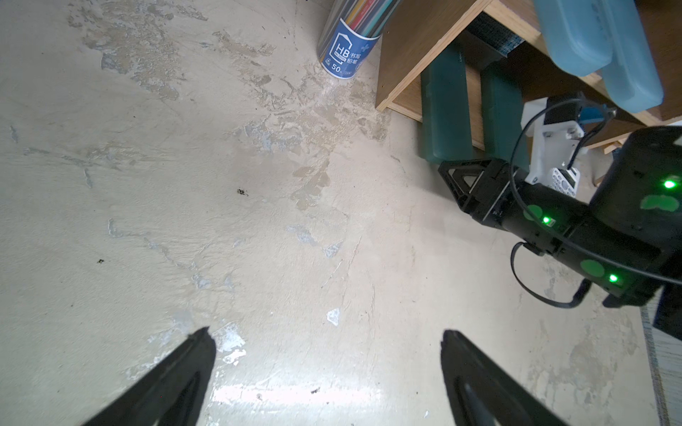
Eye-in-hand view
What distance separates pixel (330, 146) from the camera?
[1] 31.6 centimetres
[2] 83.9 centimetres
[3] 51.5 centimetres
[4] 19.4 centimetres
1

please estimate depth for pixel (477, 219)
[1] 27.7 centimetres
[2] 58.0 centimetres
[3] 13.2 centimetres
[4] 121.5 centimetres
1

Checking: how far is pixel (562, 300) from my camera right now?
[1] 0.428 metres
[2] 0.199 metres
1

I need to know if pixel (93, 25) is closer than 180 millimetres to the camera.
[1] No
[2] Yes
1

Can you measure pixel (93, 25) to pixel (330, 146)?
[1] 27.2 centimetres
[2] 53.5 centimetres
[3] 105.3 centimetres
1

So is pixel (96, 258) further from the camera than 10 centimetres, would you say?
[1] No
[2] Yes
2

